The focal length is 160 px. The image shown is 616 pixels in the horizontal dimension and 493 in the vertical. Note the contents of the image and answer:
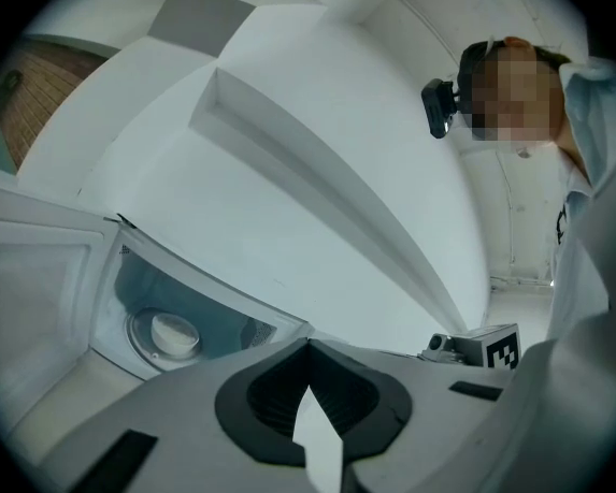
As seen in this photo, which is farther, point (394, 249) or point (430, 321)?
point (430, 321)

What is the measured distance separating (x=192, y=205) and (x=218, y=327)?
1.207ft

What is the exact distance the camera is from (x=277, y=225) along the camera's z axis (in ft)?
1.761

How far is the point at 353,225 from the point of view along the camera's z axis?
67.8cm

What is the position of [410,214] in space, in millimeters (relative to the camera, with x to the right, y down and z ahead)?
(440, -144, 627)

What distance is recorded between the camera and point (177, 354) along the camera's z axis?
23.0 centimetres

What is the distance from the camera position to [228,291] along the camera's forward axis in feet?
0.708

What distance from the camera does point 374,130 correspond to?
551mm

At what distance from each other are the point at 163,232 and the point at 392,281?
1.010 m

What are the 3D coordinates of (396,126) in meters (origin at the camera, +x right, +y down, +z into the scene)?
(0.420, -0.589, 0.628)

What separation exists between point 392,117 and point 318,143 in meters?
0.522

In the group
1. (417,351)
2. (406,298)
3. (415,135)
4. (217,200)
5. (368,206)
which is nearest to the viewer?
(217,200)

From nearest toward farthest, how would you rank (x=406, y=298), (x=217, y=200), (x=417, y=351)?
(x=217, y=200) < (x=406, y=298) < (x=417, y=351)

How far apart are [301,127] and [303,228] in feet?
1.078

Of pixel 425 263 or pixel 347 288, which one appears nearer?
pixel 347 288

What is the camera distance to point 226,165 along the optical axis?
462 millimetres

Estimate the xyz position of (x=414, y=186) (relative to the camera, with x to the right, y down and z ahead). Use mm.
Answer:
(495, -288, 656)

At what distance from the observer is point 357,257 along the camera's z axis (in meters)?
0.690

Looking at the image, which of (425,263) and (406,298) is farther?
(406,298)

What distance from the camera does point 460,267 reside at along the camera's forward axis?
0.992 m

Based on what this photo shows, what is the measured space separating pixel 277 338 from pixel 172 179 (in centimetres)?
52.7

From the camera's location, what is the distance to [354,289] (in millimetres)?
685

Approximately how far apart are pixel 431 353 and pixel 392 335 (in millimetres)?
902
